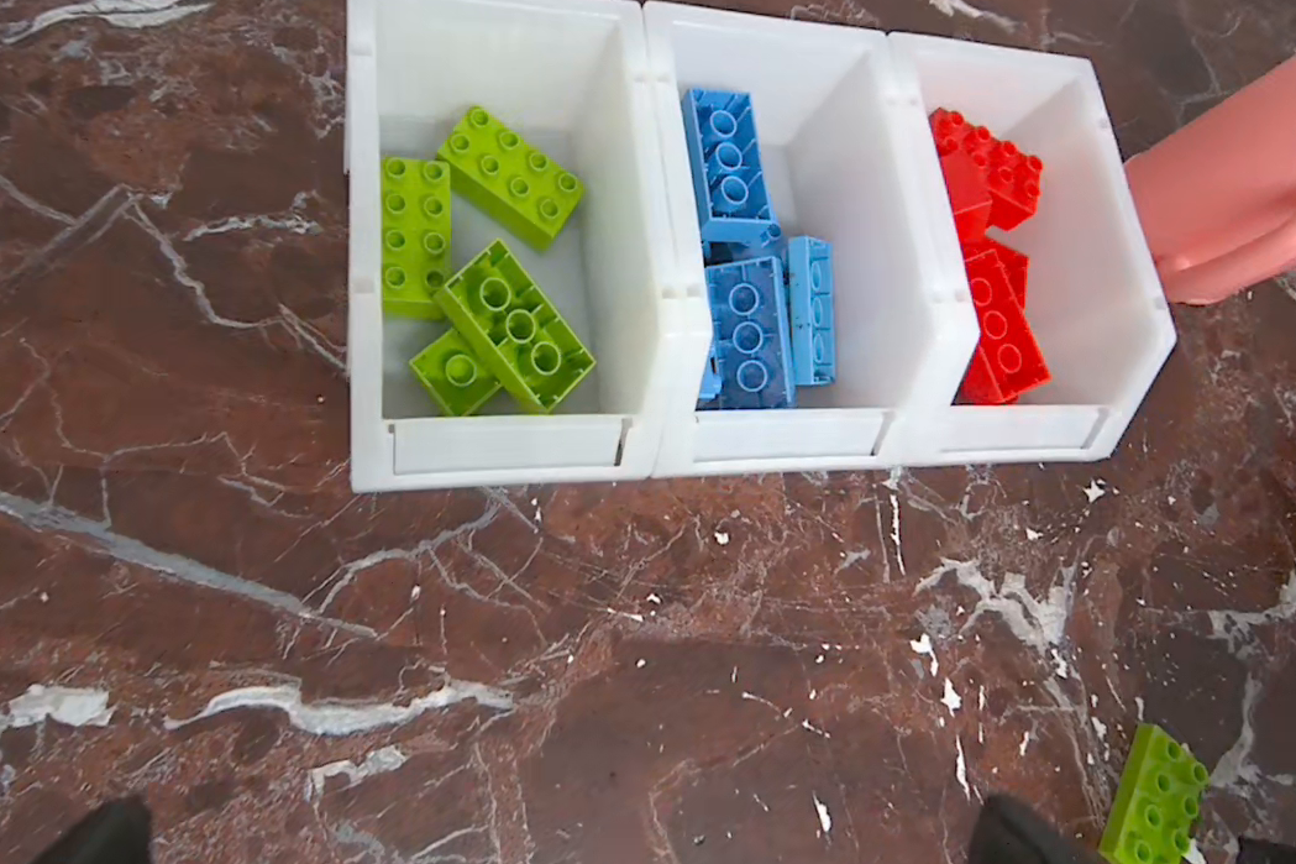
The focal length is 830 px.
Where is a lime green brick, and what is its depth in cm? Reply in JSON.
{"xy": [452, 373], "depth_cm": 35.1}
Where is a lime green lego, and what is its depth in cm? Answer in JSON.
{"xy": [509, 178], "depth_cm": 37.4}
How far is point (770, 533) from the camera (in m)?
0.38
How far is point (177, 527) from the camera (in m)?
0.32
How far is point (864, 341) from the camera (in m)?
0.38
